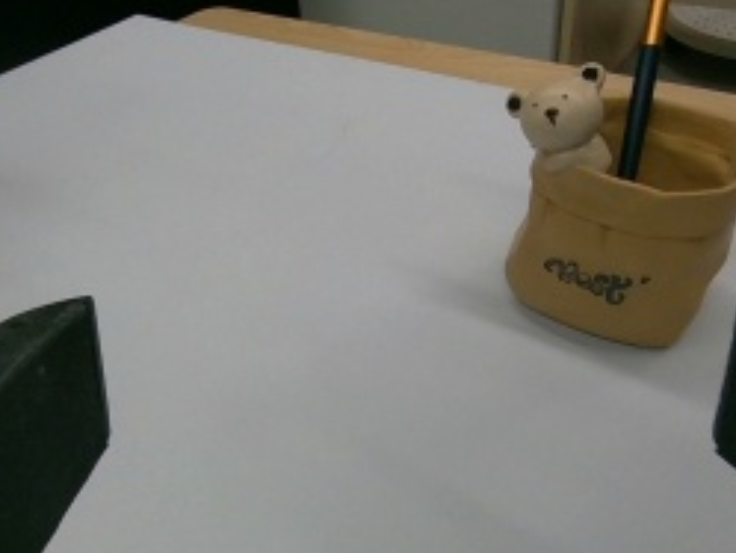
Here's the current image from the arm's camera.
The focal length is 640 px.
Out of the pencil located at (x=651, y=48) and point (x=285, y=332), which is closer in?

The pencil located at (x=651, y=48).

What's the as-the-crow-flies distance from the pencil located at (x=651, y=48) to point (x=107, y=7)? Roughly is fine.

1.50 meters.

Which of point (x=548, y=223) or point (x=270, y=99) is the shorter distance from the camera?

Point (x=548, y=223).

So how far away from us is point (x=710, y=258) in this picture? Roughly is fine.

0.23 meters.

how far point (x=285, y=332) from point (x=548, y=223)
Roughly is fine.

0.12 meters.

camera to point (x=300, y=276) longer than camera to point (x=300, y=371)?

Yep.

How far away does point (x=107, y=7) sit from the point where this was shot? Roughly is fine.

1.45 meters.

